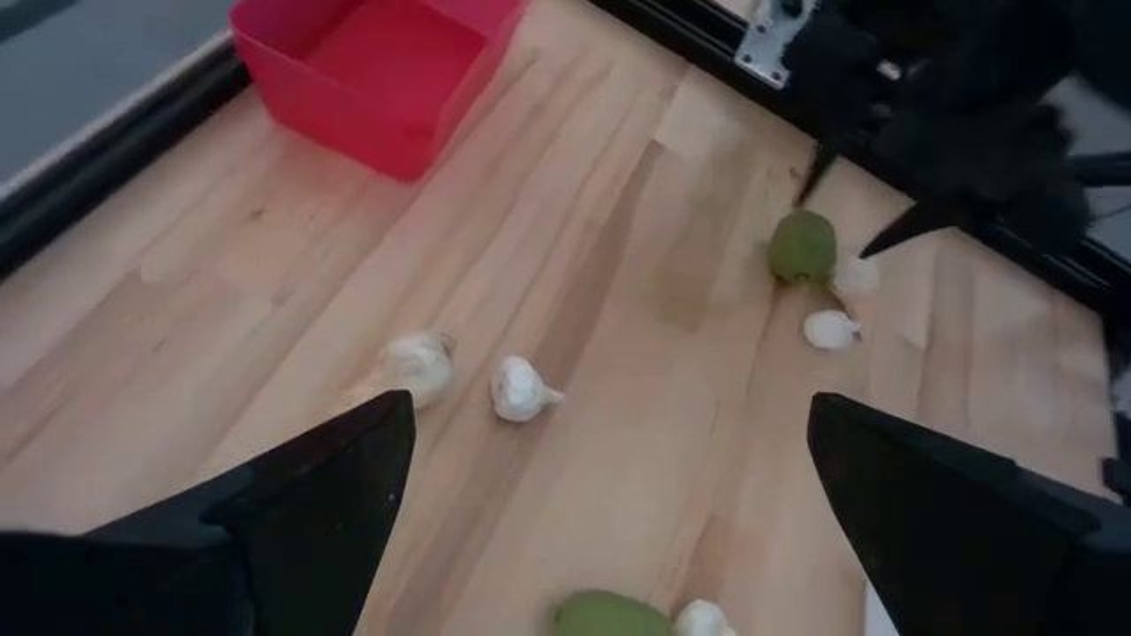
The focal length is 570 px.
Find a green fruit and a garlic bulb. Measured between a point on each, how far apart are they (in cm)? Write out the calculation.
Green fruit: pixel (803, 244), depth ≈ 41.1 cm
Garlic bulb: pixel (520, 391), depth ≈ 31.0 cm
Offset in the image plane ≈ 21.6 cm
Depth offset = 41.1 - 31.0 = 10.1 cm
Distance = √(offset in the image plane² + depth offset²) = √(21.6² + 10.1²) = 23.8 cm
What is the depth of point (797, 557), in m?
0.347
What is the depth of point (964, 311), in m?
0.492
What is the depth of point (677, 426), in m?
0.360
